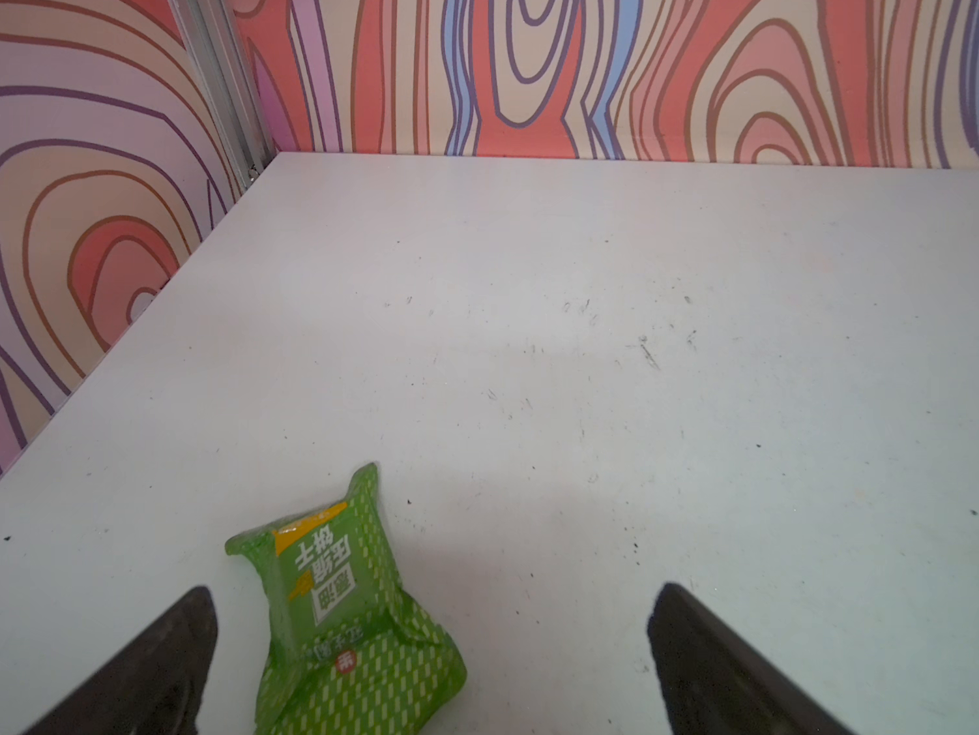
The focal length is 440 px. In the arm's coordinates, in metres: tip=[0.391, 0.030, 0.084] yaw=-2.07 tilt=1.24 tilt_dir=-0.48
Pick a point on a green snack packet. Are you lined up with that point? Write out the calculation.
Green snack packet: at (363, 664)
Going straight down, the gripper lands at: (437, 687)
Offset right in the image ≈ -0.023 m
Offset up in the image ≈ 0.005 m
Image right, in the arm's axes = (cos(yaw), sin(yaw)) = (cos(-2.07), sin(-2.07)) = (-0.479, -0.878)
Image up, in the arm's axes = (-sin(yaw), cos(yaw)) = (0.878, -0.479)
Move = offset right × image right + offset up × image up = -0.023 × (-0.479, -0.878) + 0.005 × (0.878, -0.479) = (0.015, 0.018) m
New position = tip + move = (0.391, 0.030) + (0.015, 0.018) = (0.406, 0.048) m
Distance to move = √(0.015² + 0.018²) = 0.023 m
Lined up (within 0.02 m)? 0.023 ≥ 0.02, so no
